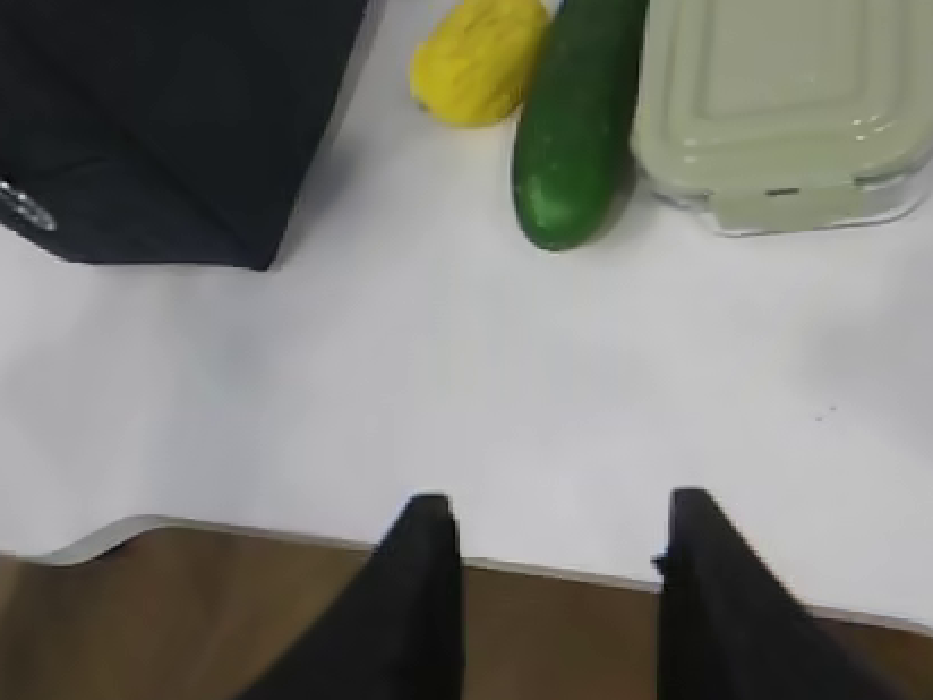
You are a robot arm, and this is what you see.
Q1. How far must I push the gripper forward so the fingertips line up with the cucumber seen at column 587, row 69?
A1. 334 millimetres.

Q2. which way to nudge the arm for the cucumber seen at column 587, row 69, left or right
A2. Right.

